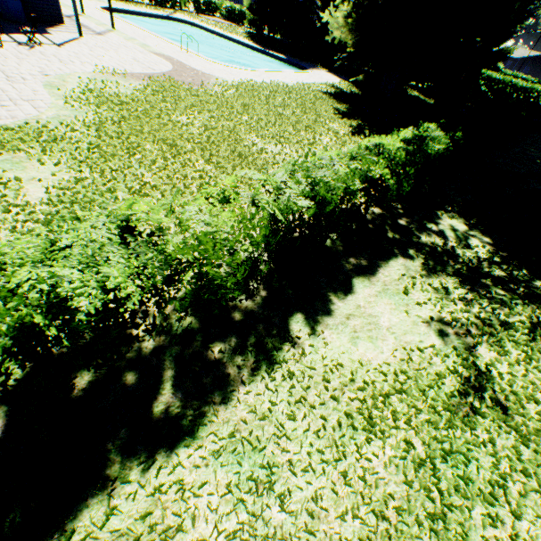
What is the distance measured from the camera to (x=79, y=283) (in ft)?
8.59

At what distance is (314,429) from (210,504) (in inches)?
52.5

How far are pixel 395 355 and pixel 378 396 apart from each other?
0.97 metres

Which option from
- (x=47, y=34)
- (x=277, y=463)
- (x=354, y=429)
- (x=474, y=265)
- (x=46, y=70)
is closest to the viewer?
(x=277, y=463)

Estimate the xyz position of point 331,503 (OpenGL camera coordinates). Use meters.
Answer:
(0.62, -2.36, -2.90)

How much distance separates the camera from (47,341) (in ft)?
8.74

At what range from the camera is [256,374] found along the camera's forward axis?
3929mm

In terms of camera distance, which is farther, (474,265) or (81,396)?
(474,265)

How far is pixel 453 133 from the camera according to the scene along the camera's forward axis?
968cm

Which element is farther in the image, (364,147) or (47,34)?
(47,34)

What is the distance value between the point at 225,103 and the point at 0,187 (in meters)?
9.41

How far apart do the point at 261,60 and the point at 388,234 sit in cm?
2801

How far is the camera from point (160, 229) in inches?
141

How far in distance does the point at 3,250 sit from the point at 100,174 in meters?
5.08

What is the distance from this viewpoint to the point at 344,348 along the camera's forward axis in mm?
4457

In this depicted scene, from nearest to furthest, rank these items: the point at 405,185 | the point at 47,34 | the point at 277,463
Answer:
the point at 277,463, the point at 405,185, the point at 47,34

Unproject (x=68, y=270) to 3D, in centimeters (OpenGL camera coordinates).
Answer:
(-185, 0, -265)

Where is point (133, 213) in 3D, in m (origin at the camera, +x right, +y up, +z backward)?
(-1.62, 0.68, -3.41)

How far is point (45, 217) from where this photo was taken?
5485 millimetres

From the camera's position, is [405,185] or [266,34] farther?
[266,34]

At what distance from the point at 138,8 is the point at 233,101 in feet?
102

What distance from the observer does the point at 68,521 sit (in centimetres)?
259

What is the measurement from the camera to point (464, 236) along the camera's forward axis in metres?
7.99
